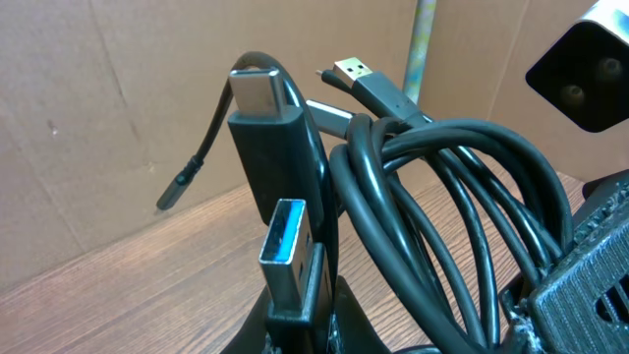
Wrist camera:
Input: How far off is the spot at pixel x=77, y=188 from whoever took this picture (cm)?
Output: 49.7 cm.
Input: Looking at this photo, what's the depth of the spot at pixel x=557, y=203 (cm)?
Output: 9.6 cm.
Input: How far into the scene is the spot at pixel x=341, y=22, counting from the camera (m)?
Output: 0.661 m.
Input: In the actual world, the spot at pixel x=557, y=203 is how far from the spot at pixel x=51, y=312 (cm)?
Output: 61.7 cm.
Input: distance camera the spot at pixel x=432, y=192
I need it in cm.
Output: 66.4 cm.
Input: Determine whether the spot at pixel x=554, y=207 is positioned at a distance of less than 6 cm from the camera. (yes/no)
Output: No.
